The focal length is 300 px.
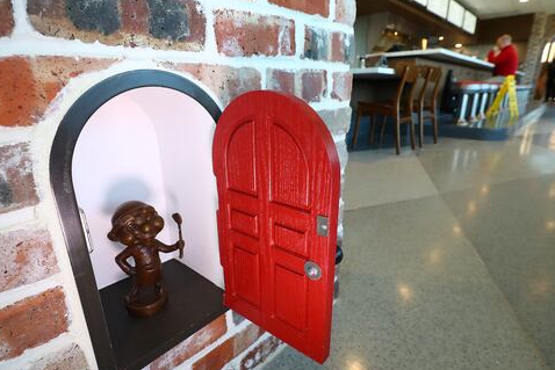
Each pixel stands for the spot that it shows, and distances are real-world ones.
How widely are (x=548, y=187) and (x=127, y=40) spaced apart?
2.89 m

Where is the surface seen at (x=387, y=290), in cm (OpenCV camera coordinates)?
(43, 42, 117)

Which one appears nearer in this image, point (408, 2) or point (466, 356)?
point (466, 356)

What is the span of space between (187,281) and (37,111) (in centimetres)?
59

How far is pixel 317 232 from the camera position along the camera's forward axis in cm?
49

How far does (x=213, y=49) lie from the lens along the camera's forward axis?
574mm

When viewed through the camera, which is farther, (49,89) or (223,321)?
(223,321)

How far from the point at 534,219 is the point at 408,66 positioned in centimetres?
174

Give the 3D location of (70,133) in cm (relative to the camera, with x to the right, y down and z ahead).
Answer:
(-29, -7, 43)

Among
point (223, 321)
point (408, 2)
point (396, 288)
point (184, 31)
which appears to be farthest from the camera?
point (408, 2)

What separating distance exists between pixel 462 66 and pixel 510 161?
297cm

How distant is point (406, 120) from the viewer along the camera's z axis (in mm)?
3233

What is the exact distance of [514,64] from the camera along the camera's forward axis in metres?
4.44

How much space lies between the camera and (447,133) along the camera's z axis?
4.30 m

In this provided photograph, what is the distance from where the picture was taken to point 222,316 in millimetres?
720

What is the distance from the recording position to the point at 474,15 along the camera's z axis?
7.60 metres

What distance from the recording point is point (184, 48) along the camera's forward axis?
21.0 inches

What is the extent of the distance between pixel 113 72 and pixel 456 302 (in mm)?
1274

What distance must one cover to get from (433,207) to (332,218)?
1.73 metres

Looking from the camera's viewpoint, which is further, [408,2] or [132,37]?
[408,2]

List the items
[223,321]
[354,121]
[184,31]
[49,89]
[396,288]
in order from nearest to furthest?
[49,89]
[184,31]
[223,321]
[396,288]
[354,121]

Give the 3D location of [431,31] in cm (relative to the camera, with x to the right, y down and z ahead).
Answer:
(323, -321, 633)

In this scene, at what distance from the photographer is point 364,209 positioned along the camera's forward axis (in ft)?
6.31
